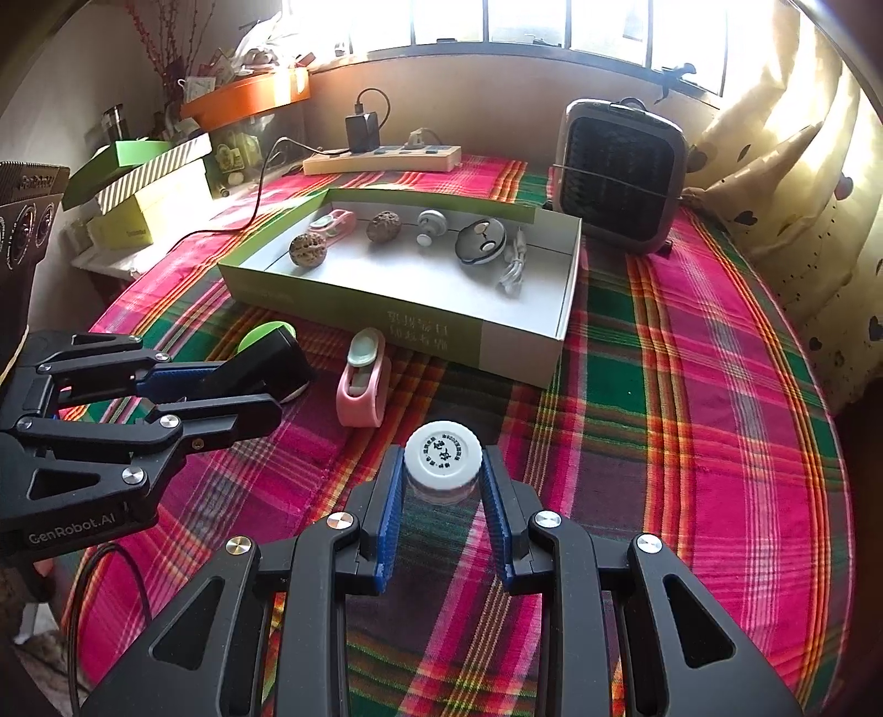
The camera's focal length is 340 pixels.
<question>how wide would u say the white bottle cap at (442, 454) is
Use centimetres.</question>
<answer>Close to 2.6 cm.</answer>
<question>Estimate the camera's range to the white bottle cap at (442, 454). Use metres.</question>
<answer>About 0.113 m.</answer>
